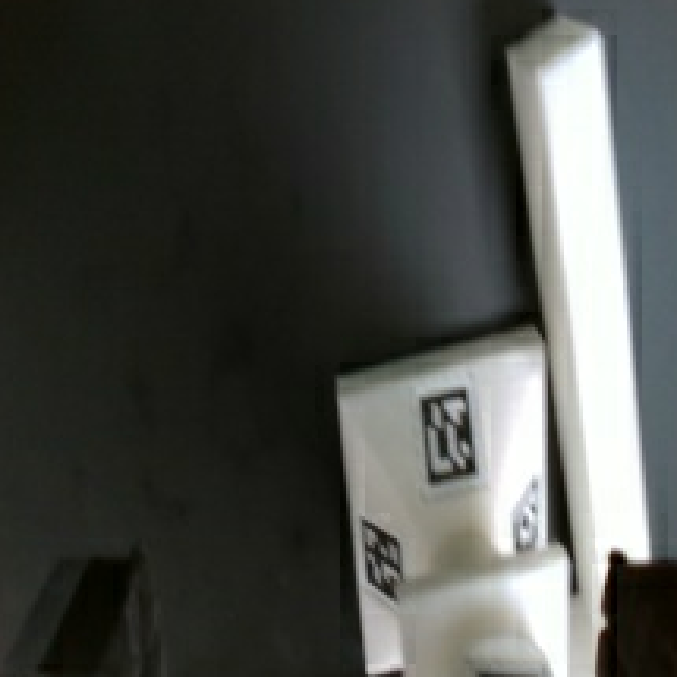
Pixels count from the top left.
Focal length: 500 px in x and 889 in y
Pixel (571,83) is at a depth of 0.16 metres.
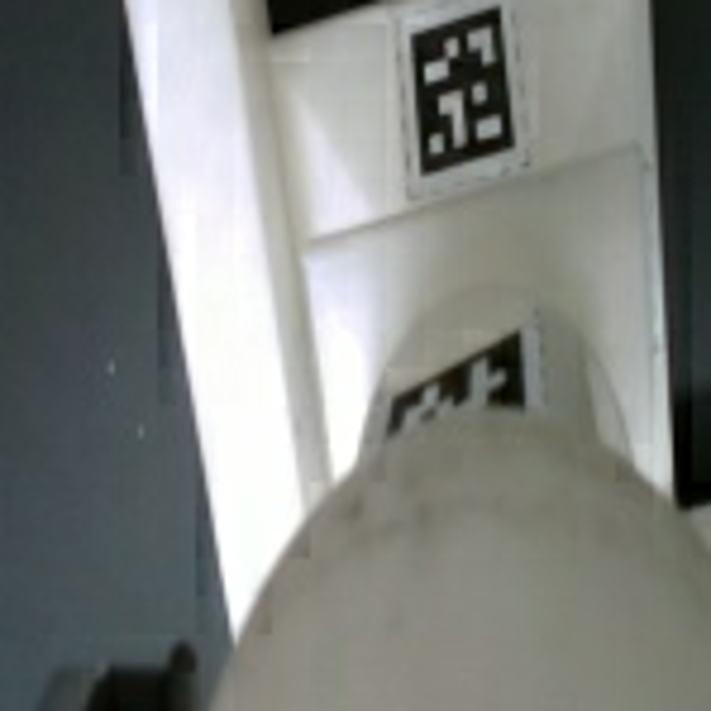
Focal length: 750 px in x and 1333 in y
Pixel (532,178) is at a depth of 0.12 metres.
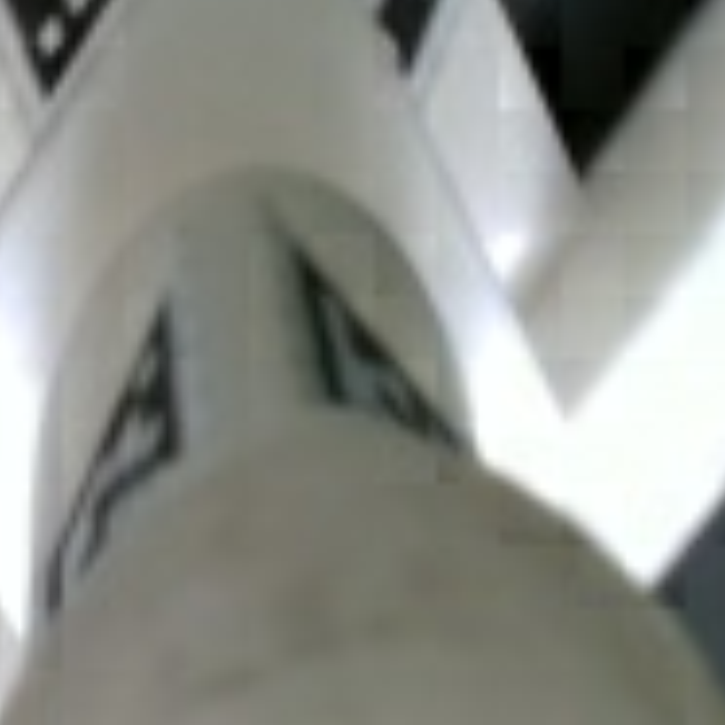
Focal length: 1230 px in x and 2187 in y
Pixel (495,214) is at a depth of 0.19 metres.
